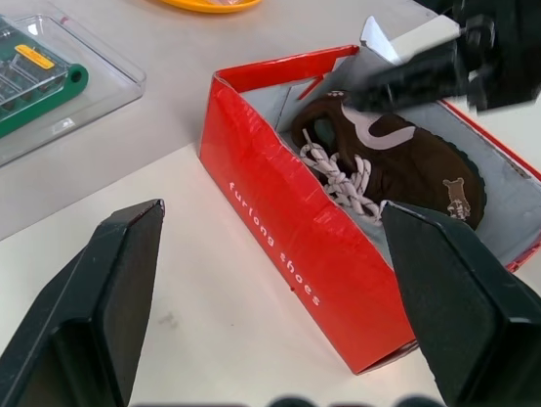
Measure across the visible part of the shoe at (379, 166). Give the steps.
Physical size ≈ 15.2 cm
Edge pixels: (293, 121), (481, 219)
Apparent size = sqrt((481 - 293)^2 + (219 - 121)^2) = 212 px
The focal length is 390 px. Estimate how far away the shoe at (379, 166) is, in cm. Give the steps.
Distance from the camera = focal length * physical size / apparent size = 390 * 15.2 / 212 = 28.0 cm
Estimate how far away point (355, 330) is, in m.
0.21
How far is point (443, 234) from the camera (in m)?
0.08
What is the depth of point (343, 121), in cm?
28.9
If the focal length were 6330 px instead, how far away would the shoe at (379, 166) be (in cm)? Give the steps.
Distance from the camera = focal length * physical size / apparent size = 6330 * 15.2 / 212 = 453.8 cm
